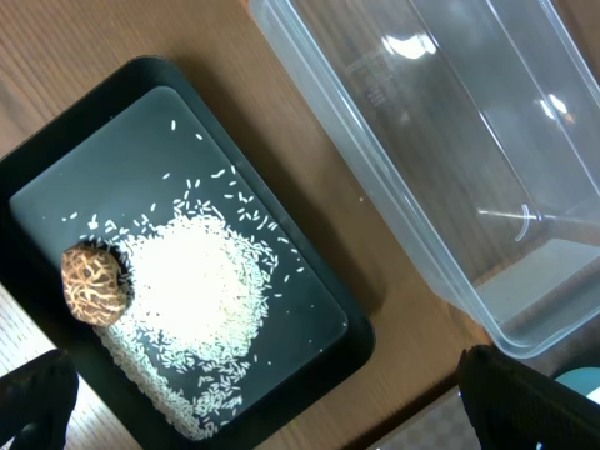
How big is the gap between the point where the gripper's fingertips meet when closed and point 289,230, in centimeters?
23.2

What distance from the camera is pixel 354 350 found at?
0.331m

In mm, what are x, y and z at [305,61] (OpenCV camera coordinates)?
(3, -101, 253)

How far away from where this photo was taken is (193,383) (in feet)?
1.063

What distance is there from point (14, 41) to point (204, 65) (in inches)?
5.67

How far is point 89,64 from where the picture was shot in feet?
0.977

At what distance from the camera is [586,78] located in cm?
25.1

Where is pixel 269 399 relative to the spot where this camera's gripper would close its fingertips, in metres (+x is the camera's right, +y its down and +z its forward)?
(-0.017, 0.109, 0.237)

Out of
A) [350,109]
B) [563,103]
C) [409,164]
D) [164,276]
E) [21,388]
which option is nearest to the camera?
[21,388]

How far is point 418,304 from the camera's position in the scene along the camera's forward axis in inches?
13.75

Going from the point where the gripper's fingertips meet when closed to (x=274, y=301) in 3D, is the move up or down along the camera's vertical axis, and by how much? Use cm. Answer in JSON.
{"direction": "down", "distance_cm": 2.8}

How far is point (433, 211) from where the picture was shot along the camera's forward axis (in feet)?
1.131

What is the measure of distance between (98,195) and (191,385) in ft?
0.557

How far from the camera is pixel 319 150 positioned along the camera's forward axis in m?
0.328

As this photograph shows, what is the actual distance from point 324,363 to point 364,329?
4.4 centimetres

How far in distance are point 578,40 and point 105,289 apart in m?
0.431

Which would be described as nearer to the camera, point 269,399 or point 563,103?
point 563,103

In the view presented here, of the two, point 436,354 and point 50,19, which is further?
point 436,354

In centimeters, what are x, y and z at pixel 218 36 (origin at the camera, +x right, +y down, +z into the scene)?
(-6.4, -14.6, 31.1)

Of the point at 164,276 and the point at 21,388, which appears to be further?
the point at 164,276

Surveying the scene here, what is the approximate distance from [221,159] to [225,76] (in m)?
0.065

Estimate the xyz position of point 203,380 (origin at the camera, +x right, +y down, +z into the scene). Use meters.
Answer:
(-0.079, 0.127, 0.325)

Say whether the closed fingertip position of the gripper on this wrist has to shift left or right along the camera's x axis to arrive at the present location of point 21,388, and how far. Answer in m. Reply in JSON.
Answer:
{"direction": "left", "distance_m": 0.044}

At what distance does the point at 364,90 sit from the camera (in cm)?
32.8

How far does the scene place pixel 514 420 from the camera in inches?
3.18

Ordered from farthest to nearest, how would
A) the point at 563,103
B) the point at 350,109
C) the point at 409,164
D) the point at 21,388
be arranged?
the point at 409,164
the point at 563,103
the point at 350,109
the point at 21,388

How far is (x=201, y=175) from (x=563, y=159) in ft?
0.863
